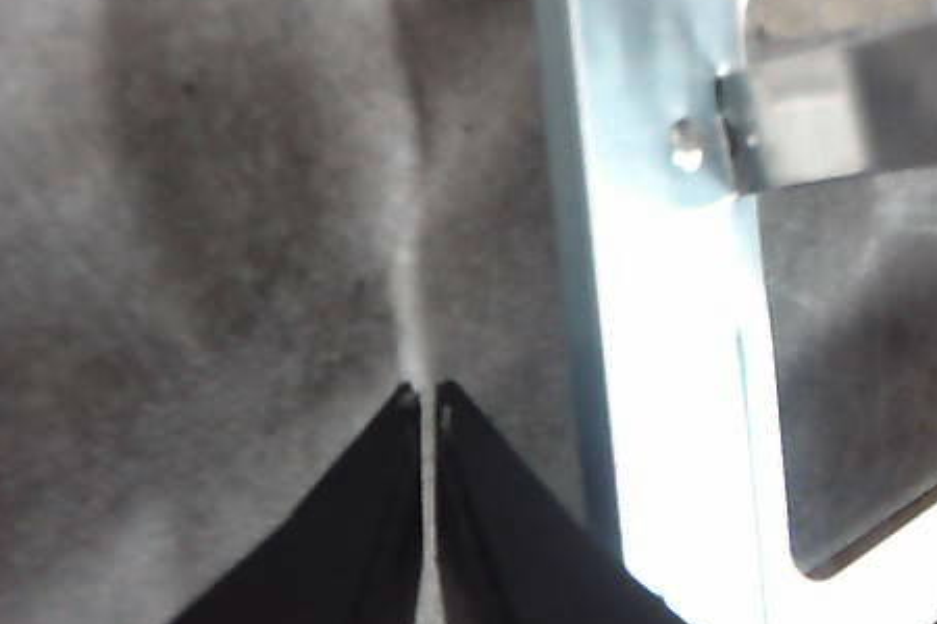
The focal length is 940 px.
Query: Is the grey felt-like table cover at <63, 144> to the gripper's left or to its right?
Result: I'm going with left.
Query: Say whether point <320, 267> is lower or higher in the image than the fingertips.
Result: In the image, point <320, 267> appears higher than the fingertips.
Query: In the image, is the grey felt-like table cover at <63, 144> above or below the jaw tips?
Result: In the image, the grey felt-like table cover at <63, 144> is above the jaw tips.
